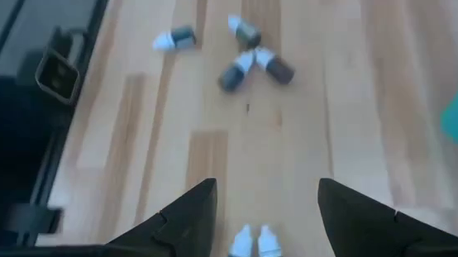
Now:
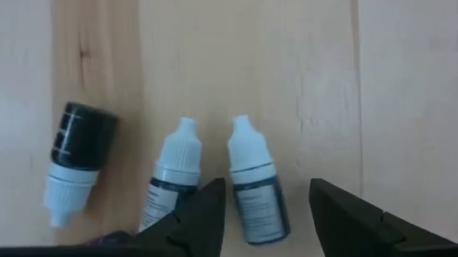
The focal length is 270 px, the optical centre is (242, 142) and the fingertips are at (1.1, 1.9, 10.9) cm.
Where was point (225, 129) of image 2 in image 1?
[258, 232]
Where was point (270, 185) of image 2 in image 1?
out of view
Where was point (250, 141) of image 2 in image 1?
[268, 238]
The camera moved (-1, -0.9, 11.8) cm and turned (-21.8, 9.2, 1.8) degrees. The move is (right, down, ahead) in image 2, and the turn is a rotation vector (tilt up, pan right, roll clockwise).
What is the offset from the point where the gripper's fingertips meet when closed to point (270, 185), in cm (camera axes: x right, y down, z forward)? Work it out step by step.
Same point in image 1: out of view, so can't triangulate
Depth ~ 9.8 cm
Right of the camera = (x - centre x) * depth / focal length = (270 - 242) * 9.8 / 270 = 1.0 cm
Down from the camera = (y - centre y) * depth / focal length = (185 - 142) * 9.8 / 270 = 1.6 cm
From the fingertips = (right, down, depth) - fingertips = (1.0, 1.6, 9.8) - (1.1, 1.9, 10.9) = (-0.1, -0.3, -1.1) cm
Would closing now pinch that exact spot? yes
